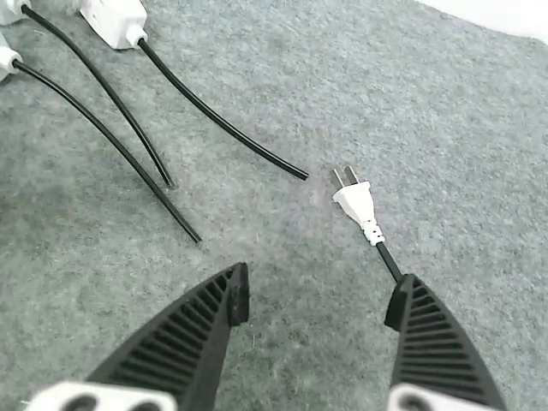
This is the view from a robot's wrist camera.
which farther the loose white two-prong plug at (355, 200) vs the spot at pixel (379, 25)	The spot at pixel (379, 25)
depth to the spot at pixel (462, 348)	10 cm
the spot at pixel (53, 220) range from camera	18 cm
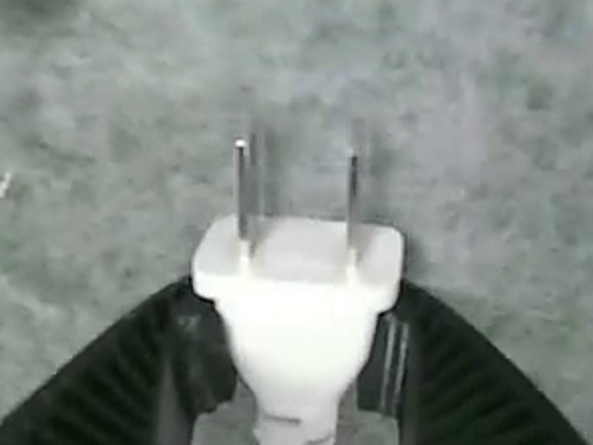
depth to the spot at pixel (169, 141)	12 cm
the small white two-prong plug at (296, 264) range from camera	11 cm
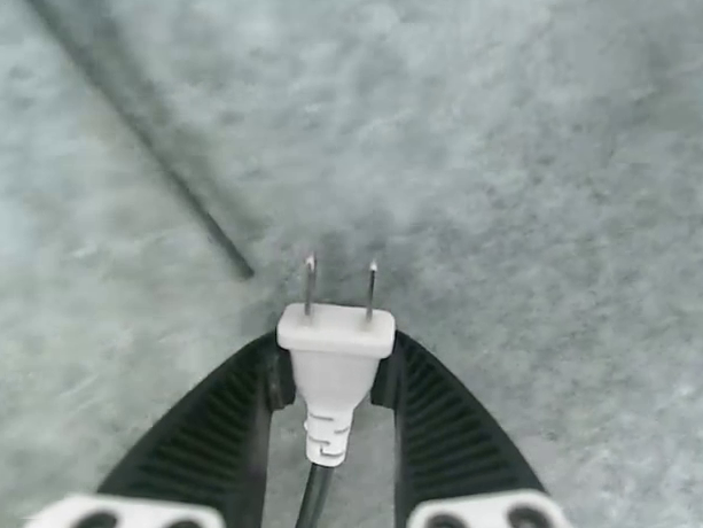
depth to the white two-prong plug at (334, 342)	11 cm
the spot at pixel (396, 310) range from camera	12 cm
